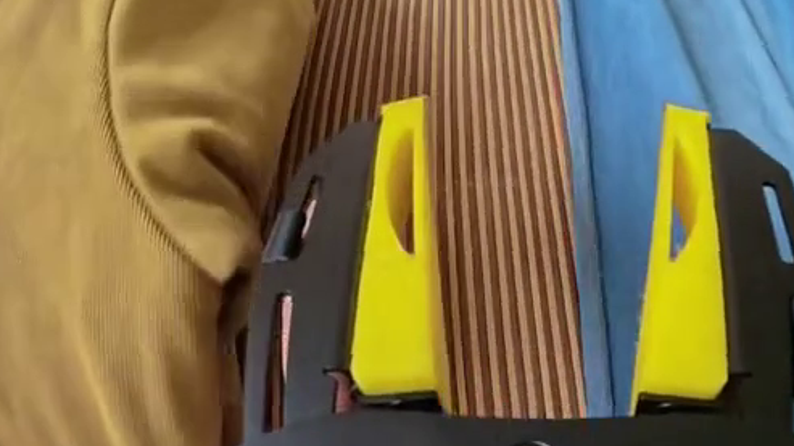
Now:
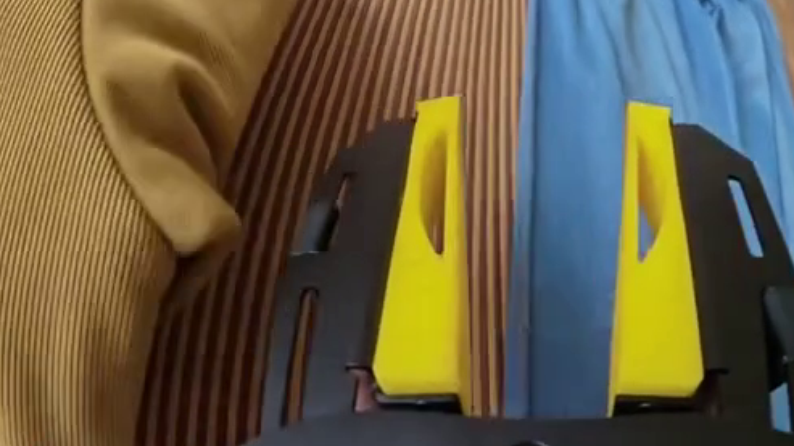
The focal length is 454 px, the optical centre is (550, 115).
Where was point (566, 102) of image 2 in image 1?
[609, 30]
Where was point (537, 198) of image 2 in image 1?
[594, 134]
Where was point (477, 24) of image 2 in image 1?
out of view
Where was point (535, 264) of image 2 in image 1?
[602, 200]
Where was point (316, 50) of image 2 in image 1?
[355, 51]
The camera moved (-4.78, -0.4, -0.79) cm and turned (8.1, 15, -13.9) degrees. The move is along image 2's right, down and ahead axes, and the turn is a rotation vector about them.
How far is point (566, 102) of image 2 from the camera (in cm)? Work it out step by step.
Same point in image 1: (609, 30)
Lens distortion: small
With the camera's turn undone = (609, 30) rotated by (-8.1, -15, 13.9) degrees = (501, 97)
Shift in x = 501 - 566 = -65 px
Pixels from centre = 501 - 550 = -49 px
Depth = (focal length × move right - pixels from centre × move ahead) / shift = (454 × (-4.78) - (-49) × (-0.79)) / (-65) = (-2170.12 - 38.71) / (-65) = -2208.83 / (-65) = 34.0 cm
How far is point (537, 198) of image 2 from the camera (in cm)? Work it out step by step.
Same point in image 1: (594, 134)
Lens distortion: small
With the camera's turn undone = (594, 134) rotated by (-8.1, -15, 13.9) degrees = (461, 195)
Shift in x = 461 - 537 = -76 px
Pixels from centre = 461 - 550 = -89 px
Depth = (focal length × move right - pixels from centre × move ahead) / shift = (454 × (-4.78) - (-89) × (-0.79)) / (-76) = (-2170.12 - 70.31) / (-76) = -2240.43 / (-76) = 29.5 cm
